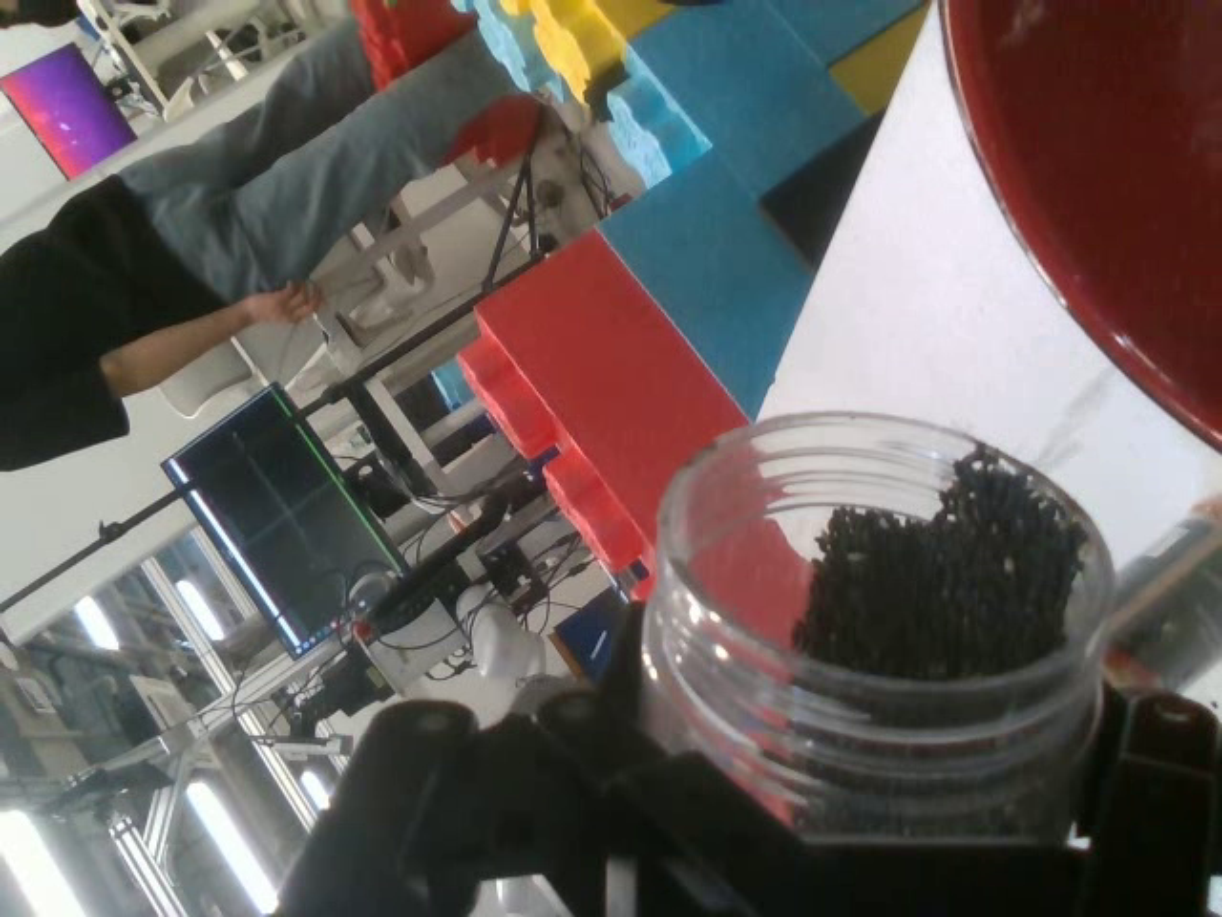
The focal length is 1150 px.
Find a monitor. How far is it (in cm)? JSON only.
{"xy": [273, 501], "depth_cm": 233.6}
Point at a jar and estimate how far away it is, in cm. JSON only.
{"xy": [957, 768], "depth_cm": 13.3}
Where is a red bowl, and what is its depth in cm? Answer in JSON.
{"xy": [1089, 96], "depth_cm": 23.9}
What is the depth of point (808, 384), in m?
0.578
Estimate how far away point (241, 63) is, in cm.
354.7
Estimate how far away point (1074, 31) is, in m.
0.237
